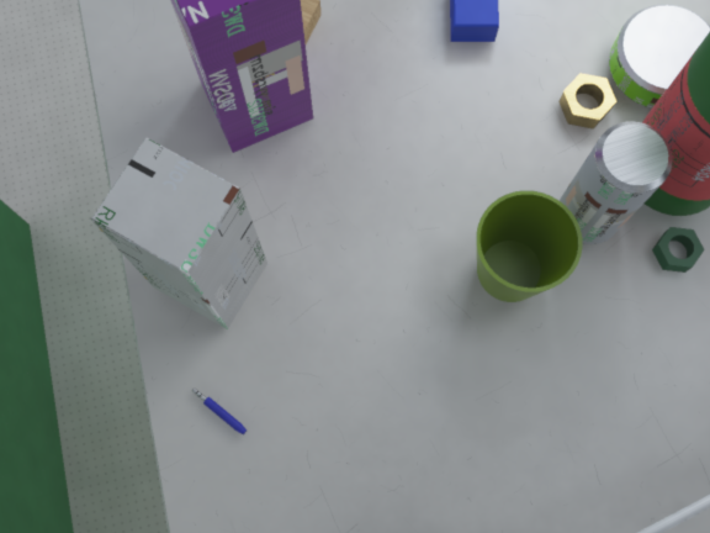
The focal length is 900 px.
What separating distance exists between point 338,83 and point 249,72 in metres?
0.148

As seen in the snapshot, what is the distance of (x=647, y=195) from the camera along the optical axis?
63.5 cm

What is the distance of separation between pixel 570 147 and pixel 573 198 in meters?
0.091

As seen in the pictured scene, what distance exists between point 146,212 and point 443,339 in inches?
10.88

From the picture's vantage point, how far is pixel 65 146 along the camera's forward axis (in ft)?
5.761

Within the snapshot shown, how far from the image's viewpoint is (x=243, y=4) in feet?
1.870

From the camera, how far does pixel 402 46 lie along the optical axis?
2.608 ft

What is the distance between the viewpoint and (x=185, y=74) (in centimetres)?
78.8

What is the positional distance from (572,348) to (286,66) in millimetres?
316

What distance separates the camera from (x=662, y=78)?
74.8 cm

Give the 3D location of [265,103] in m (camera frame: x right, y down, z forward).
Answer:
(-0.071, -0.129, 0.709)

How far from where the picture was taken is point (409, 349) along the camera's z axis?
72.5 centimetres

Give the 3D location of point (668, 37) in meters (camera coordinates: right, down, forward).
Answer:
(0.263, -0.192, 0.757)

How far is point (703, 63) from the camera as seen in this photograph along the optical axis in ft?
1.926

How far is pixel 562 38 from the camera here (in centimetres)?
79.6

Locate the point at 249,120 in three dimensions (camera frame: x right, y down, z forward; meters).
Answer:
(-0.085, -0.118, 0.724)
